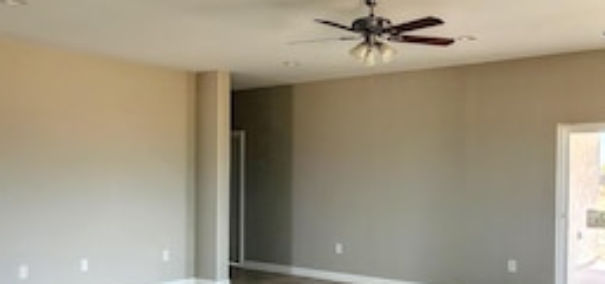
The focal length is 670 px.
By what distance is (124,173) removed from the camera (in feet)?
24.4

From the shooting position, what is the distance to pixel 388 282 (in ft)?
26.9

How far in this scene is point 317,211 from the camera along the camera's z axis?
891 centimetres

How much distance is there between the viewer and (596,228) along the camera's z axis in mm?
6814

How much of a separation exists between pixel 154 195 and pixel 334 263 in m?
2.56

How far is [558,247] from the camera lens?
6873 mm

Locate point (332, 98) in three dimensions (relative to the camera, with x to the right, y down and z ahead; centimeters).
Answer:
(37, -54, 882)

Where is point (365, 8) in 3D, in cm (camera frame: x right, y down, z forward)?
(45, -96, 506)

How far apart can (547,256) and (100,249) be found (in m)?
4.74

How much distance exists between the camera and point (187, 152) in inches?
323

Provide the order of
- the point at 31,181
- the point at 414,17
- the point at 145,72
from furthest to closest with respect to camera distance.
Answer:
the point at 145,72 → the point at 31,181 → the point at 414,17

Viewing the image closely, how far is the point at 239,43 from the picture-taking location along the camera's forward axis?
643 centimetres

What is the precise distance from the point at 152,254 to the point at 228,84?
2.25m

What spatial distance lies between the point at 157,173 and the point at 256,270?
246cm

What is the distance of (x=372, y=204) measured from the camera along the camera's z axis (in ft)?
27.5

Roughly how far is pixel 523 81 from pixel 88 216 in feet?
15.8

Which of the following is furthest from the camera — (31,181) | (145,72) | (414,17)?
(145,72)

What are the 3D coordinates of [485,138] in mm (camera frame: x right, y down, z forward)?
(1993, -14, 7461)

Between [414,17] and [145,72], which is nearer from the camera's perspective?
[414,17]

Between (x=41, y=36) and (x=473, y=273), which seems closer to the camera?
(x=41, y=36)

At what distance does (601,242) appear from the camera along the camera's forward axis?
6789mm

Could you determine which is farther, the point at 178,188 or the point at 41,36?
the point at 178,188

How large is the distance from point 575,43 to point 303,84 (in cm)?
369
